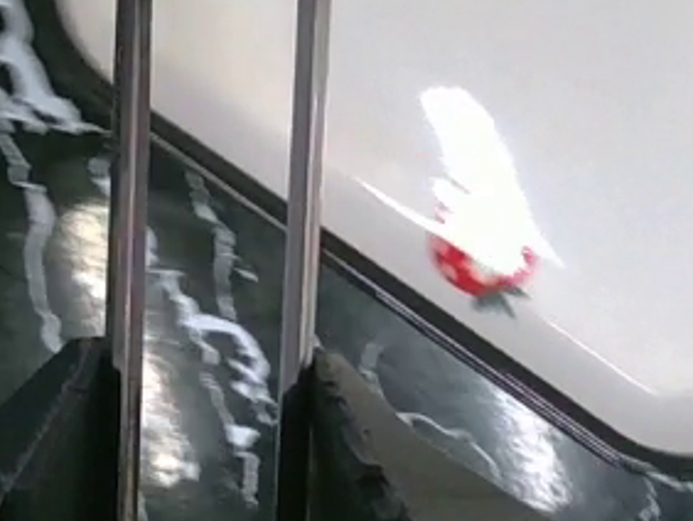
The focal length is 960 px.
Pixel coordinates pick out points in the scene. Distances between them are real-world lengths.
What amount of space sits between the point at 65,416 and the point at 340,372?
4.0 cm

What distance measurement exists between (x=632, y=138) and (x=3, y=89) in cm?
18.7

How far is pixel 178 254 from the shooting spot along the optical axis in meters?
0.293

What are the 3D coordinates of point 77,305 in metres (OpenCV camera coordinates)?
(-0.085, 0.014, 0.295)

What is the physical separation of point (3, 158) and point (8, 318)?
51 millimetres

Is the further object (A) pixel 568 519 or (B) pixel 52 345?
(A) pixel 568 519

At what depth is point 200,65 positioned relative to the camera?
0.276 meters

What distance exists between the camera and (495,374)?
0.952ft

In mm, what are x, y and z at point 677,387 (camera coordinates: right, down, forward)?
(98, 38, 301)

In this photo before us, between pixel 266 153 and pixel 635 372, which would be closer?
pixel 266 153

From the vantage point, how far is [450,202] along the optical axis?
0.289 metres

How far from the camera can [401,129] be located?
28.4cm

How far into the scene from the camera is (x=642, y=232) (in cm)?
29.4

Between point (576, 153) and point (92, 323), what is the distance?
15.5cm

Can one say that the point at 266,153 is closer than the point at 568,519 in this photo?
Yes

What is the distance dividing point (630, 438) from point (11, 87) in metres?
0.213

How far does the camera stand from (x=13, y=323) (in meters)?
0.295

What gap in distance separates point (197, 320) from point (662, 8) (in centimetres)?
16.3

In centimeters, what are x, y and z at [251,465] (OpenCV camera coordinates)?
(-3.1, 6.6, 30.9)

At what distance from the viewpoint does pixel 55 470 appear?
95mm

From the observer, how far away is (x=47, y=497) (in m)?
0.091
